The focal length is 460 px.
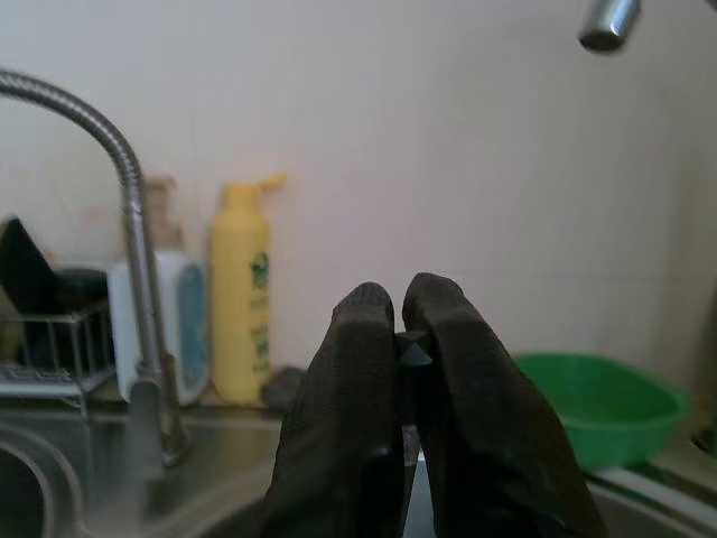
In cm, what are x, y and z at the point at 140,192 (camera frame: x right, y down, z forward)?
(-15.3, -5.0, 31.7)

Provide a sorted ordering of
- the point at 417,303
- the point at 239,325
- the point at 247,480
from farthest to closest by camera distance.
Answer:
the point at 239,325
the point at 247,480
the point at 417,303

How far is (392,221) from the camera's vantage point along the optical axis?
1.477 ft

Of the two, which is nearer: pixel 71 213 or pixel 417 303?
pixel 417 303

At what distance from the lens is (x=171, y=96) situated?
430 millimetres

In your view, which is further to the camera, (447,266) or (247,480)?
(447,266)

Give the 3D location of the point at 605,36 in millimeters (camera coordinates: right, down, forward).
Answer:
(127, -116, 232)

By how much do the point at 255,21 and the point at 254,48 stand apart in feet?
0.08

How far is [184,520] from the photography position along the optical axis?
297 mm

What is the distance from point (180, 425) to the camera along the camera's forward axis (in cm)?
35.5

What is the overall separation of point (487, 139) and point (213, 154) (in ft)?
0.87

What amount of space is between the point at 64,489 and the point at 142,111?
12.78 inches

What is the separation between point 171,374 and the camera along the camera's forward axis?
1.143ft

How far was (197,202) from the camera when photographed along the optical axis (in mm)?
447

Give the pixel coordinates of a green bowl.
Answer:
[601,409]

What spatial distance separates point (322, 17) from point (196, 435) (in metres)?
0.39

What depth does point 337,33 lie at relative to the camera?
421 millimetres

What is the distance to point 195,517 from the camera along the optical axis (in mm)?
301
